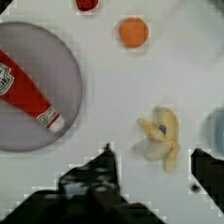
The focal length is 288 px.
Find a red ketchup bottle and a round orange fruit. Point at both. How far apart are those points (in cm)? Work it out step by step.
Red ketchup bottle: pixel (9, 86), depth: about 52.6 cm
Round orange fruit: pixel (133, 32), depth: about 57.7 cm
Gap across the image: about 25.8 cm
Depth gap = 57.7 - 52.6 = 5.1 cm
Straight-line distance = sqrt(gap across the image^2 + depth gap^2) = sqrt(25.8^2 + 5.1^2) = 26.3 cm
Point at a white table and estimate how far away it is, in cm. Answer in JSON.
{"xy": [187, 79], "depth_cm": 58.3}
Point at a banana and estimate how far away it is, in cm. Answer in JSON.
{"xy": [161, 137], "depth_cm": 57.1}
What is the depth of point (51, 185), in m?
0.580
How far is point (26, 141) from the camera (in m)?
0.575
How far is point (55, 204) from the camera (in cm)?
9.9
